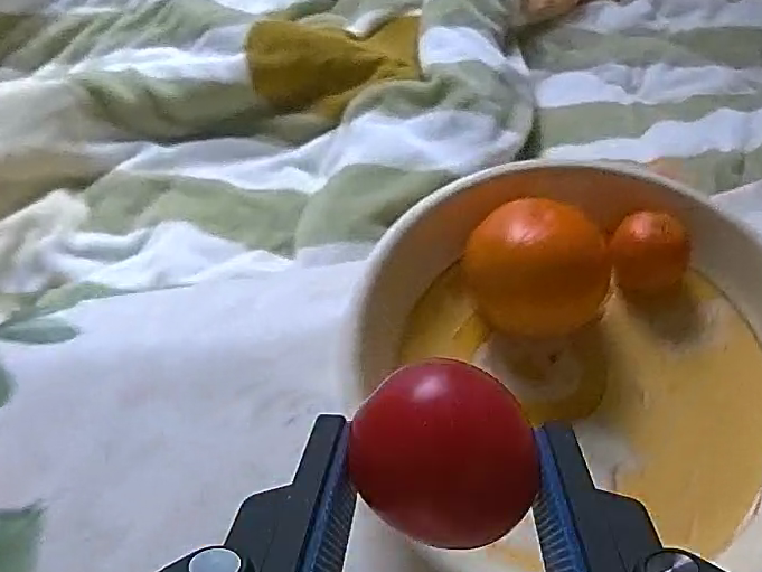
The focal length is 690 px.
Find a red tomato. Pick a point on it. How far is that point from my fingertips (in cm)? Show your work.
Where the fingertips would meet: pixel (446, 444), depth ≈ 13.1 cm
Red tomato: pixel (440, 443), depth ≈ 10.3 cm
Ahead = object depth - fingertip depth = 10.3 - 13.1 = -2.8 cm
Right of the fingertips ≈ -0.1 cm
Down from the fingertips ≈ -0.7 cm
Distance = √(ahead² + right² + down²) = √((-2.8)² + (-0.1)² + (-0.7)²) = 2.9 cm
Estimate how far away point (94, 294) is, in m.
0.478
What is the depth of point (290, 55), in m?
0.613
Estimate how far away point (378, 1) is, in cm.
73.7
